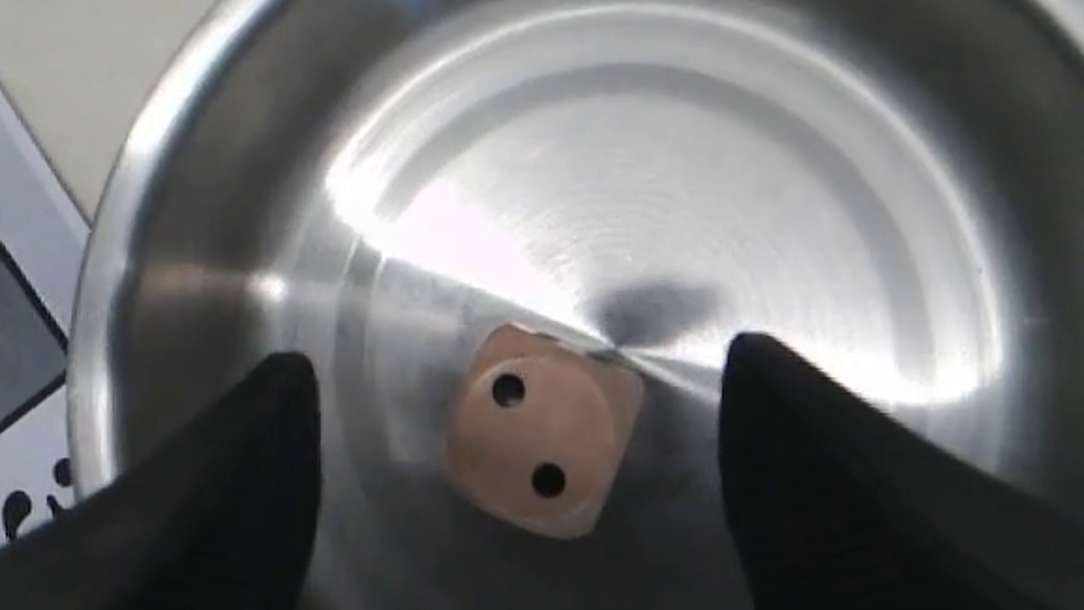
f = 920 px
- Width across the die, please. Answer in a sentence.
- The width across the die works out to 3 centimeters.
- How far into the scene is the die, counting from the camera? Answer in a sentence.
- The estimated depth of the die from the camera is 15 centimeters.
